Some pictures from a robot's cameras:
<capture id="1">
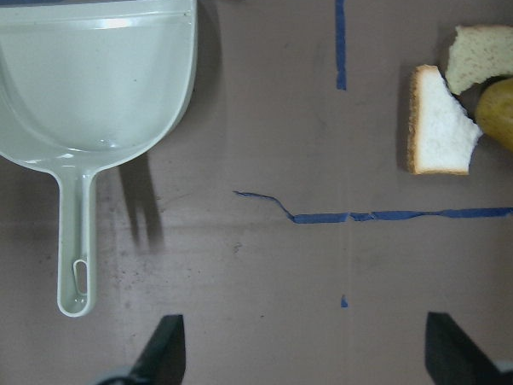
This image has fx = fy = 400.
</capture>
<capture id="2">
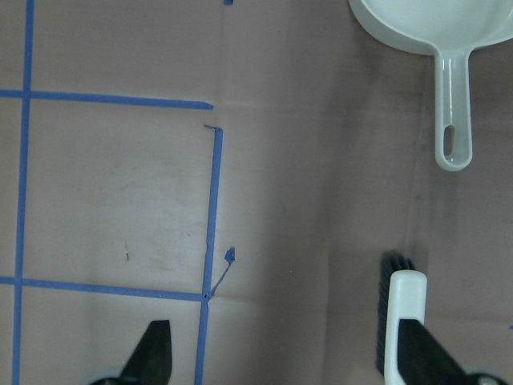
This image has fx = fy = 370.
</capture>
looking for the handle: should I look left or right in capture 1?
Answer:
left
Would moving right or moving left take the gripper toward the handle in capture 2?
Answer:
right
